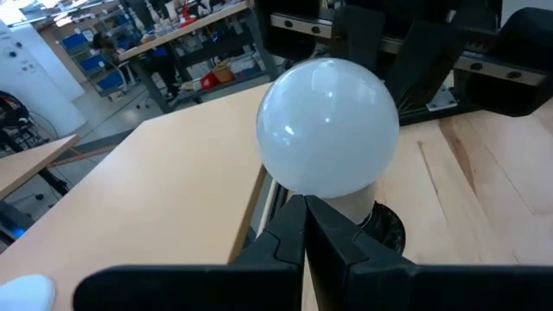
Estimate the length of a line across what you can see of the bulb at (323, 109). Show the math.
Actual size ~ 7.0 cm
Opposite edges: (313, 59), (341, 195)
Size in the image = sqrt((341 - 313)**2 + (195 - 59)**2) = 139 px
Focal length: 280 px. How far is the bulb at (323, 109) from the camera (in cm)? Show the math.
Depth = focal length * actual size / size in the image = 280 * 7.0 / 139 = 14.1 cm
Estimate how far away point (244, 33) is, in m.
2.441
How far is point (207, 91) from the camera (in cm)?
257.3
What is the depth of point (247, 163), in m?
0.654
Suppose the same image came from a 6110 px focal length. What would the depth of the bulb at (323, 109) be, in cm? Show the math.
Depth = focal length * actual size / size in the image = 6110 * 7.0 / 139 = 307.7 cm
